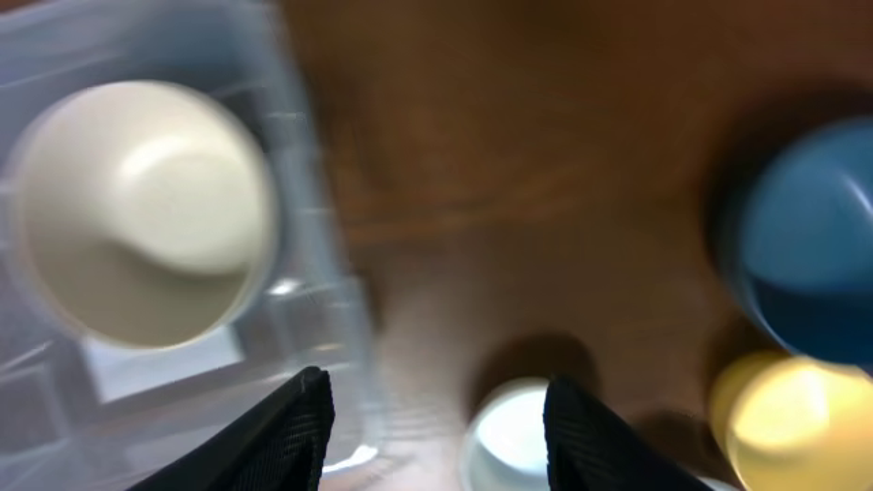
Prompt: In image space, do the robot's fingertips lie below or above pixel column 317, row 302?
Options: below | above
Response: below

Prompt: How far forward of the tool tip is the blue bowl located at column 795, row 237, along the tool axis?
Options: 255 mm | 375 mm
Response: 255 mm

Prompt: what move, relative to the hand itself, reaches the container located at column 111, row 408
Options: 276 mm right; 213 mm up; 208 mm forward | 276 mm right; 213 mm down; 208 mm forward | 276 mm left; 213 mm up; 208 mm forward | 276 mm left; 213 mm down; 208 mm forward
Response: 276 mm left; 213 mm down; 208 mm forward

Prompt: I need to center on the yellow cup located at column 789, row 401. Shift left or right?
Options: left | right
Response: right

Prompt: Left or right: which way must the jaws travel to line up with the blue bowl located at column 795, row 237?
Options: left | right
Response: right

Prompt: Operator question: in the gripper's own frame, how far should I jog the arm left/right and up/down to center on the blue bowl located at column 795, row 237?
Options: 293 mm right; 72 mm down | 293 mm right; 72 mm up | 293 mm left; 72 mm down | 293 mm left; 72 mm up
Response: 293 mm right; 72 mm down

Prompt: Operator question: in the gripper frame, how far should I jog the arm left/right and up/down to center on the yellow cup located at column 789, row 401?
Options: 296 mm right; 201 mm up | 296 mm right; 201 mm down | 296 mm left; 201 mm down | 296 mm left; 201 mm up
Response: 296 mm right; 201 mm down

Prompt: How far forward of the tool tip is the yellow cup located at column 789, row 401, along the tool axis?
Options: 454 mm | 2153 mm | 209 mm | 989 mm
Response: 209 mm

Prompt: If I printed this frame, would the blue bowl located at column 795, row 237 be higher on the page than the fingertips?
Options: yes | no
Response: yes

